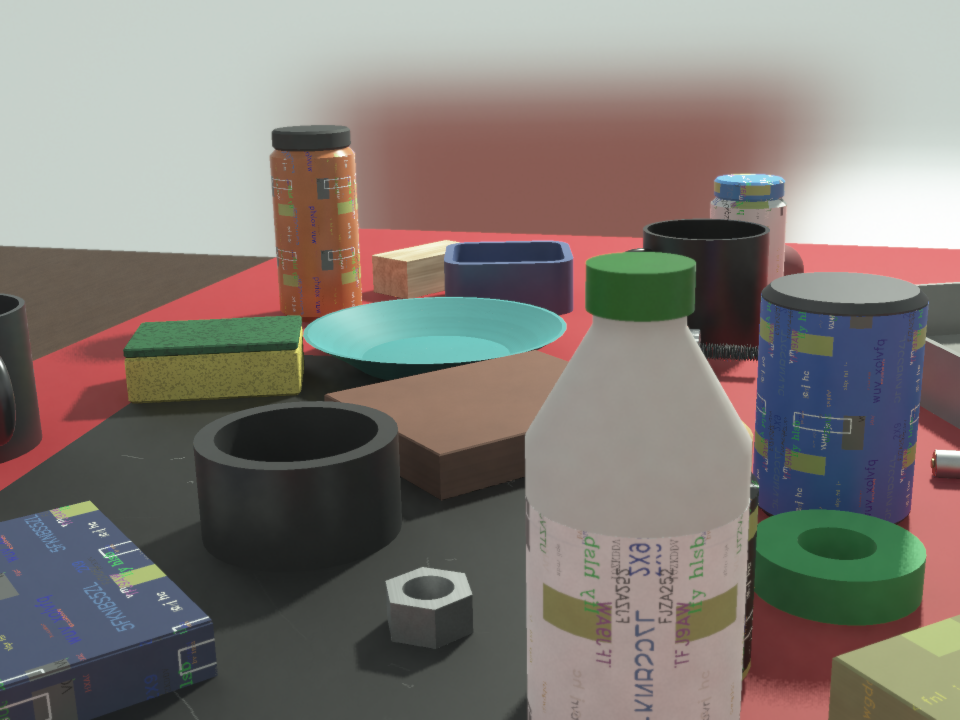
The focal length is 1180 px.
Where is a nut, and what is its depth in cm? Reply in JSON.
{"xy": [429, 615], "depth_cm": 45.0}
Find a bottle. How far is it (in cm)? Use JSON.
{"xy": [636, 513], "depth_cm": 31.0}
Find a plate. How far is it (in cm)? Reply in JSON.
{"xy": [431, 333], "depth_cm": 88.7}
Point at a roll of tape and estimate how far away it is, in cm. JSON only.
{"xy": [835, 582], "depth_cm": 46.2}
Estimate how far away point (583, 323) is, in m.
0.929
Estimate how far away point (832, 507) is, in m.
0.537
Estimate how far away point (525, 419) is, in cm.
63.4
